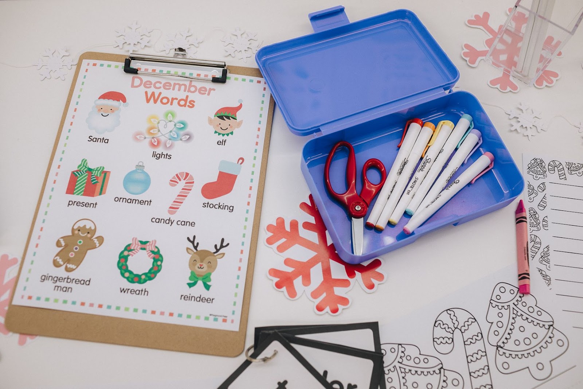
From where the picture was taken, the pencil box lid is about 26 in away.
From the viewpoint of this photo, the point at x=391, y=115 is 25 in away.
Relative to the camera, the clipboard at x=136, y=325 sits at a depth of 22 in.
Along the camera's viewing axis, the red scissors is 24 in out.
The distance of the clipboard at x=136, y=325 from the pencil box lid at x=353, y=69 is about 15 in.
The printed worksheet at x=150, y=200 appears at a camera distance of 24 in.
